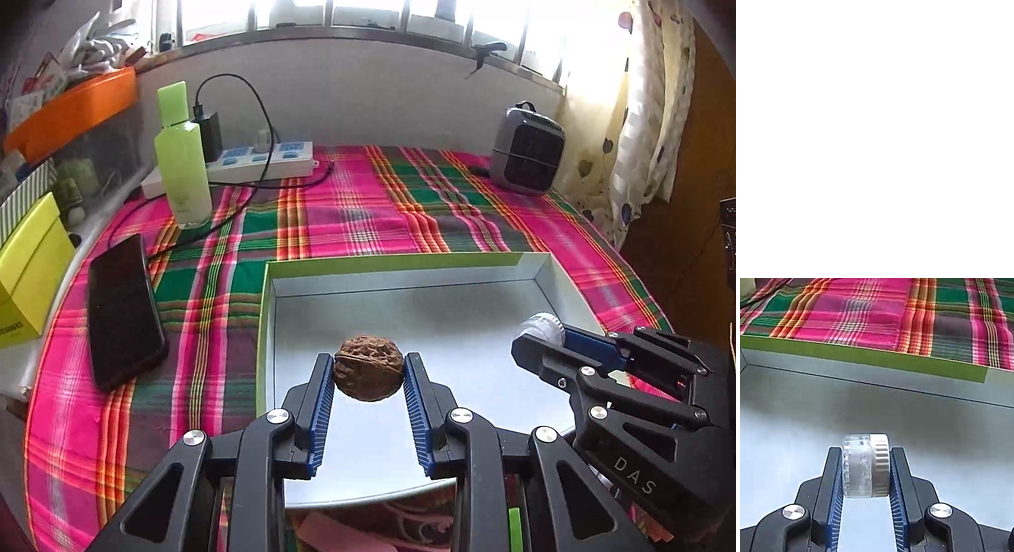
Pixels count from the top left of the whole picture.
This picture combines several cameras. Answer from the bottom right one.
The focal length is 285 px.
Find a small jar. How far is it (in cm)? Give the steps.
Pixel: (866, 466)
Edge pixels: (865, 434), (866, 498)
Size in the image = sqrt((866 - 865)^2 + (498 - 434)^2) = 64 px
Physical size ≈ 2.6 cm
Distance from the camera = focal length * physical size / size in the image = 285 * 2.6 / 64 = 11.6 cm
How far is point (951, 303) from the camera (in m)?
0.279
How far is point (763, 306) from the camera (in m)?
0.320
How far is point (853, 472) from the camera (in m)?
0.108
